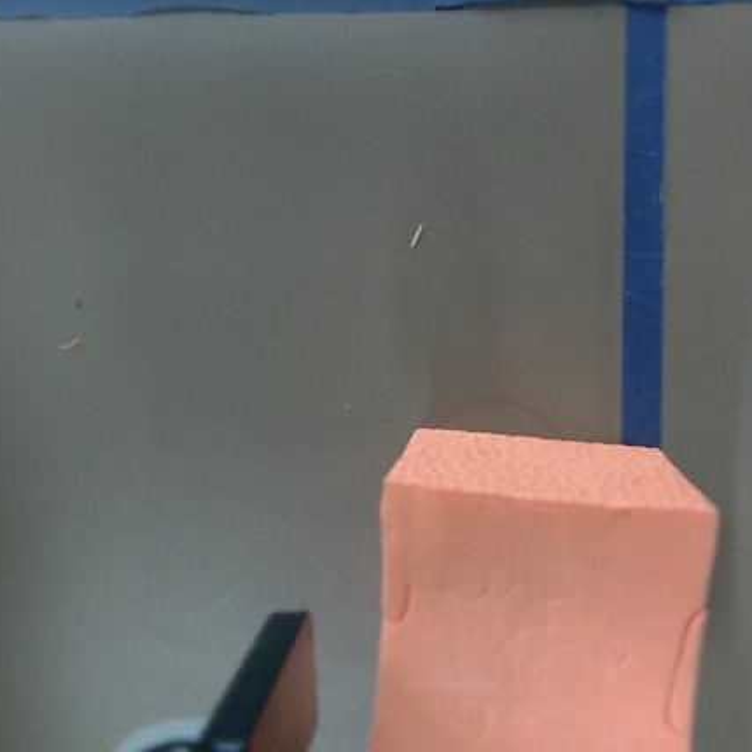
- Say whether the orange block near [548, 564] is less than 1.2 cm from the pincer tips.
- no
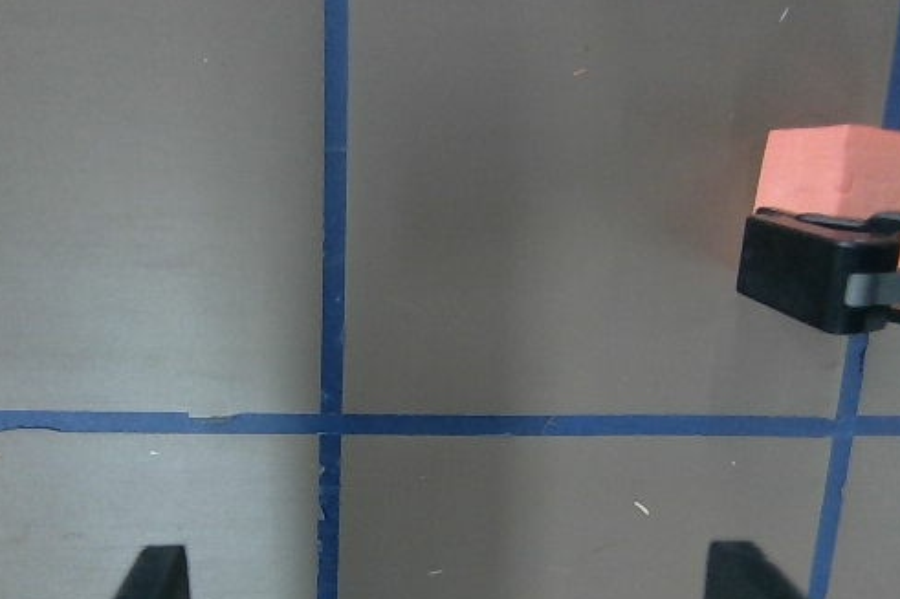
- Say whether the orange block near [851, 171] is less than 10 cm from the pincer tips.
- no
